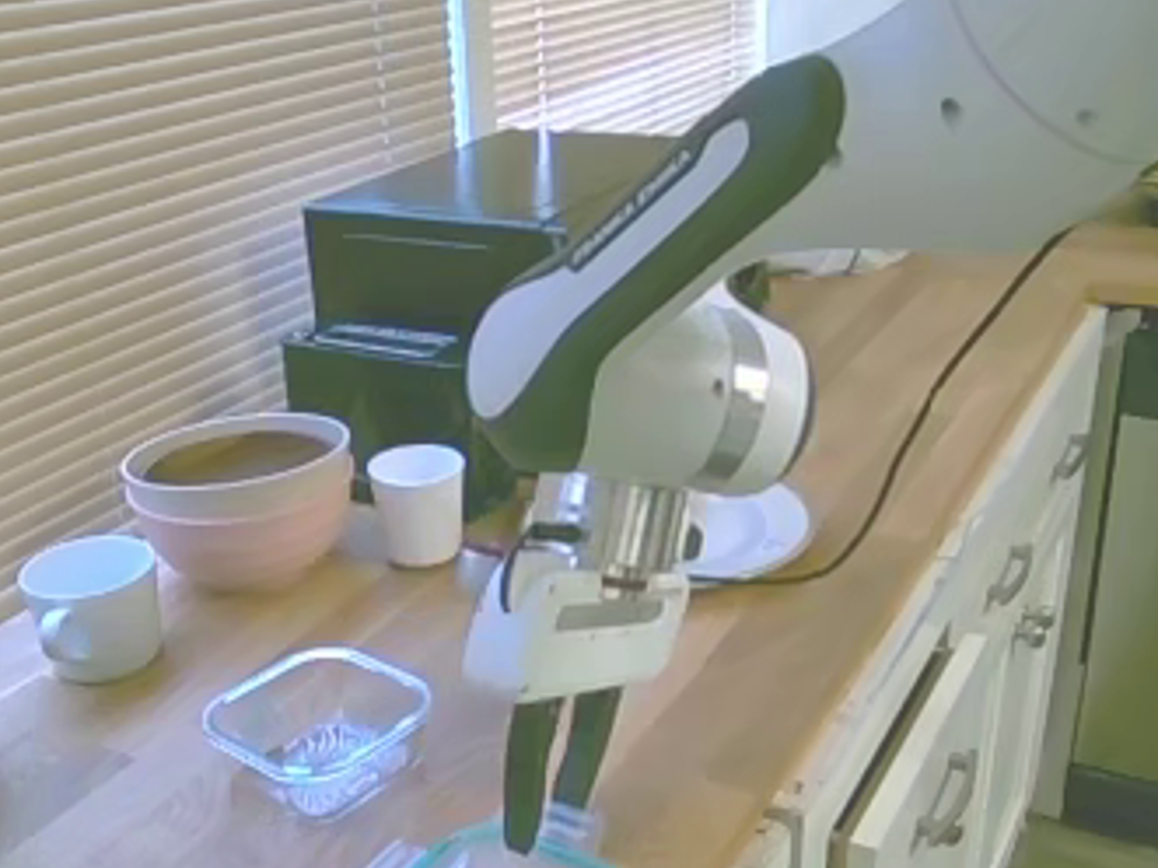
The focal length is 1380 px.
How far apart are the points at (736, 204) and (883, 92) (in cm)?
6.7
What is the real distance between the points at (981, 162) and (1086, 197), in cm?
4.4
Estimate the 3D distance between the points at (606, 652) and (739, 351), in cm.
21.5
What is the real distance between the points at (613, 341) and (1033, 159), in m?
0.19
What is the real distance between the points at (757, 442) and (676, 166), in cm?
16.3
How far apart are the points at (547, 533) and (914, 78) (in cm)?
31.9
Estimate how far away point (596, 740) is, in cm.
85.2
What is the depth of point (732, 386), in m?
0.68
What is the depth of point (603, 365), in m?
0.63
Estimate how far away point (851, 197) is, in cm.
53.0
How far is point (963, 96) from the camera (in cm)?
49.5
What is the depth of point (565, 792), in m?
0.86
